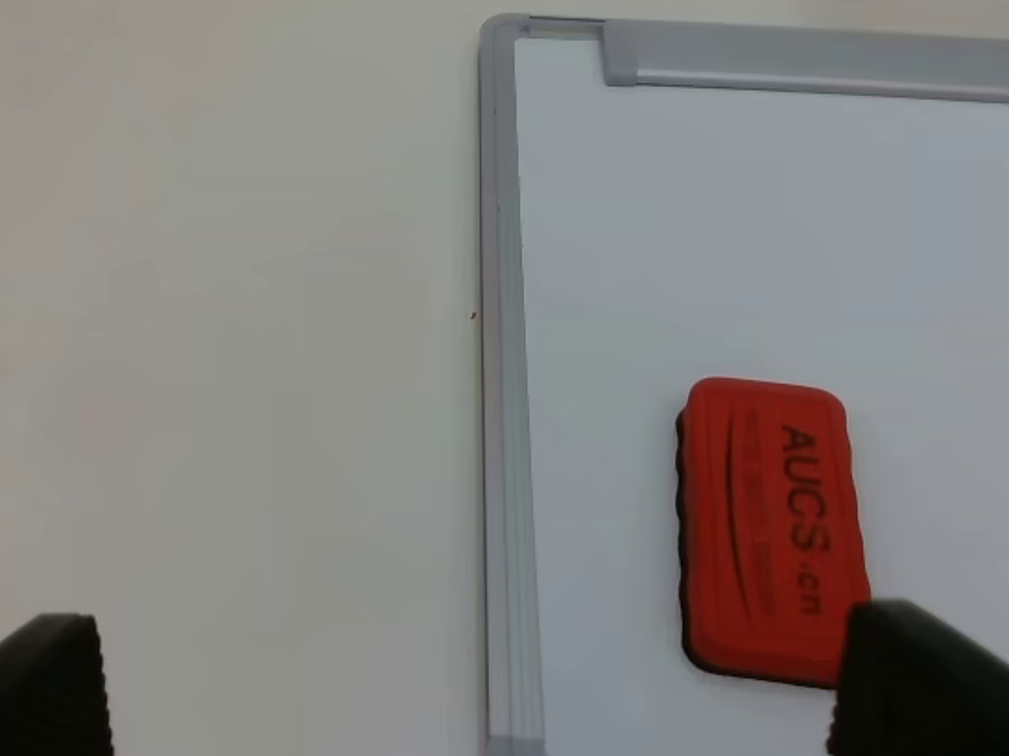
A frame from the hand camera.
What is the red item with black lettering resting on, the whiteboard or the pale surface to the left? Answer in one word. Whiteboard
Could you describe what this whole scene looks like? A white board with a grey frame covers the right side of the view, with a red block marked AUCS.cn resting on it. To the left is a plain, pale surface, and dark gripper fingers poke in at both lower corners.
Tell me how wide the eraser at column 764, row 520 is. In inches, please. 2.4in
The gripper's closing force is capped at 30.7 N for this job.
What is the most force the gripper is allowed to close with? The gripper may close with at most 30.7 N of force.
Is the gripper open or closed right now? Open, fingers wide apart
